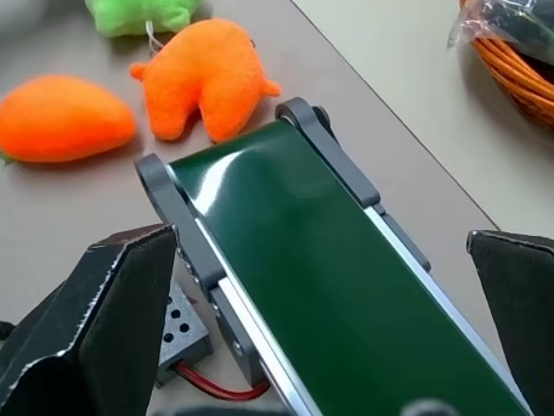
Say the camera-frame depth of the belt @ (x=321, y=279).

9.7 in.

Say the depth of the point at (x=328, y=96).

15.9 in.

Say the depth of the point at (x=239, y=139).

11.8 in.

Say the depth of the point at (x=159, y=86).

14.0 in.

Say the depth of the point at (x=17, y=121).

12.8 in.

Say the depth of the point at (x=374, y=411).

8.3 in.

